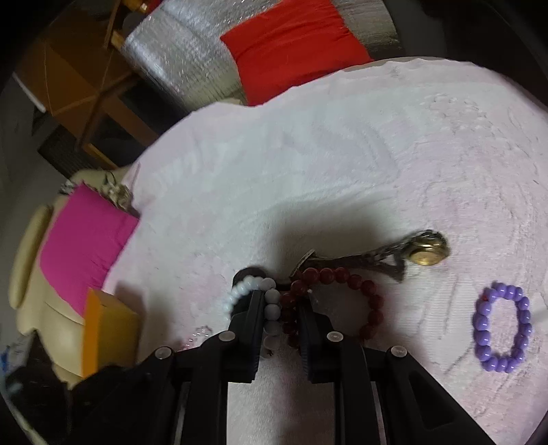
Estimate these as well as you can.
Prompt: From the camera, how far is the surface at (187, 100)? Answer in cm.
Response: 75.6

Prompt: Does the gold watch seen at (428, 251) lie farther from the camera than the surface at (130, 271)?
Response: no

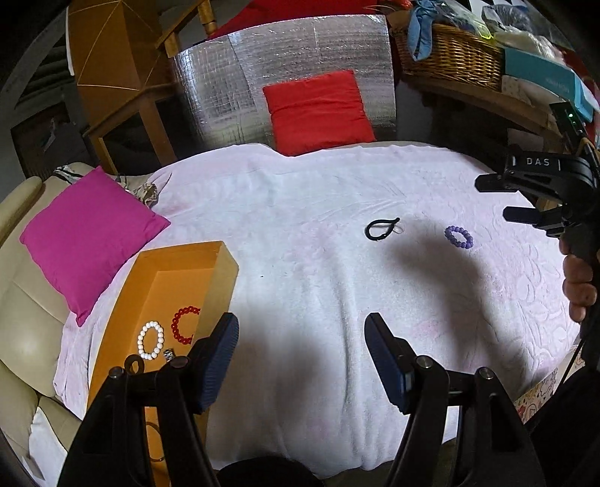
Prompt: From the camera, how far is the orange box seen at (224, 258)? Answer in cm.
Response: 32.7

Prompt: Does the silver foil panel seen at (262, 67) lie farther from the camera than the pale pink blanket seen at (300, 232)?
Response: yes

